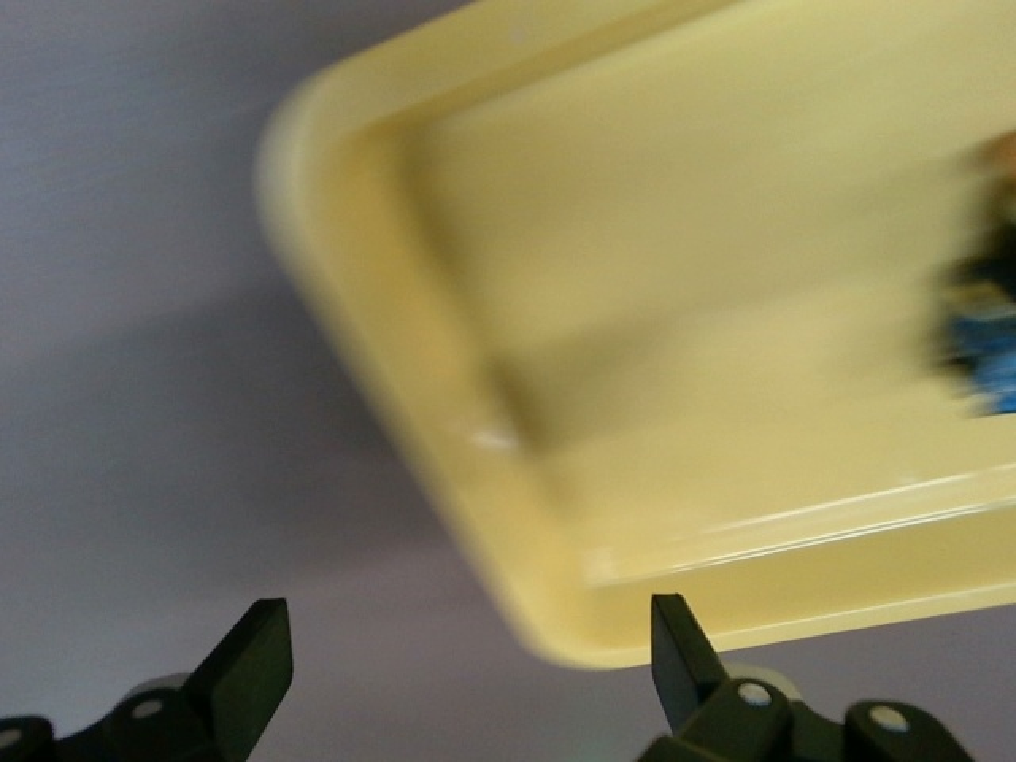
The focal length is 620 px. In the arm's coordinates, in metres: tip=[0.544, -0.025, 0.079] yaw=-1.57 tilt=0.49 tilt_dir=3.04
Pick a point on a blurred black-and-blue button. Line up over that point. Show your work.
Blurred black-and-blue button: pixel (981, 335)
Going straight down, the gripper lands at: (491, 420)
Gap right in the picture ≈ 0.147 m
Gap up in the picture ≈ 0.051 m
Picture right, in the arm's axes = (cos(yaw), sin(yaw)) = (cos(-1.57), sin(-1.57)) = (0.001, -1.000)
Picture up, in the arm's axes = (-sin(yaw), cos(yaw)) = (1.000, 0.001)
Move = gap right * picture right + gap up * picture up = 0.147 * (0.001, -1.000) + 0.051 * (1.000, 0.001) = (0.051, -0.147) m
Goal = tip + move = (0.544, -0.025) + (0.051, -0.147) = (0.595, -0.172) m
Length of the move = sqrt(0.051^2 + (-0.147)^2) = 0.156 m
Already lined up (within 0.02 m)? 0.156 >= 0.02, so no
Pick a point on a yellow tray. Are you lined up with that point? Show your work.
Yellow tray: pixel (635, 238)
Going straight down, the gripper lands at: (491, 420)
Gap right in the picture ≈ 0.047 m
Gap up in the picture ≈ 0.070 m
Picture right, in the arm's axes = (cos(yaw), sin(yaw)) = (cos(-1.57), sin(-1.57)) = (0.001, -1.000)
Picture up, in the arm's axes = (-sin(yaw), cos(yaw)) = (1.000, 0.001)
Move = gap right * picture right + gap up * picture up = 0.047 * (0.001, -1.000) + 0.070 * (1.000, 0.001) = (0.070, -0.047) m
Goal = tip + move = (0.544, -0.025) + (0.070, -0.047) = (0.614, -0.072) m
Length of the move = sqrt(0.070^2 + (-0.047)^2) = 0.084 m
Lined up (within 0.02 m)? 0.084 >= 0.02, so no
